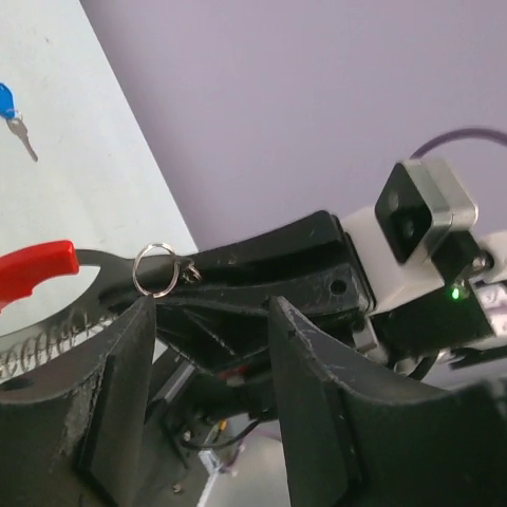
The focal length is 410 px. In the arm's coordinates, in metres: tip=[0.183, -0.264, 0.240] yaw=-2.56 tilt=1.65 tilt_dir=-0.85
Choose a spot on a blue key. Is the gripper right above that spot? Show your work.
Blue key: pixel (3, 99)
Spot straight below the gripper: left of the picture
Gap right in the picture ≈ -0.074 m (measured in the arm's xy plane; from this camera angle, the point appears right of the landing spot)
Gap up in the picture ≈ 0.353 m
Picture right, in the arm's axes = (cos(yaw), sin(yaw)) = (cos(-2.56), sin(-2.56)) = (-0.836, -0.549)
Picture up, in the arm's axes = (-sin(yaw), cos(yaw)) = (0.549, -0.836)
Move = gap right × picture right + gap up × picture up = -0.074 × (-0.836, -0.549) + 0.353 × (0.549, -0.836) = (0.256, -0.254) m
Target = tip + move = (0.183, -0.264) + (0.256, -0.254) = (0.439, -0.518) m
Length of the move = √(0.256² + (-0.254)²) = 0.361 m
Lined up (within 0.02 m)? 0.361 ≥ 0.02, so no
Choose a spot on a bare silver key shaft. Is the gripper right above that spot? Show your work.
Bare silver key shaft: pixel (15, 124)
Spot straight below the gripper: left of the picture
Gap right in the picture ≈ -0.050 m (measured in the arm's xy plane; from this camera angle, the point appears right of the landing spot)
Gap up in the picture ≈ 0.339 m
Picture right, in the arm's axes = (cos(yaw), sin(yaw)) = (cos(-2.56), sin(-2.56)) = (-0.836, -0.549)
Picture up, in the arm's axes = (-sin(yaw), cos(yaw)) = (0.549, -0.836)
Move = gap right × picture right + gap up × picture up = -0.050 × (-0.836, -0.549) + 0.339 × (0.549, -0.836) = (0.228, -0.256) m
Target = tip + move = (0.183, -0.264) + (0.228, -0.256) = (0.411, -0.520) m
Length of the move = √(0.228² + (-0.256)²) = 0.343 m
Lined up (within 0.02 m)? 0.343 ≥ 0.02, so no
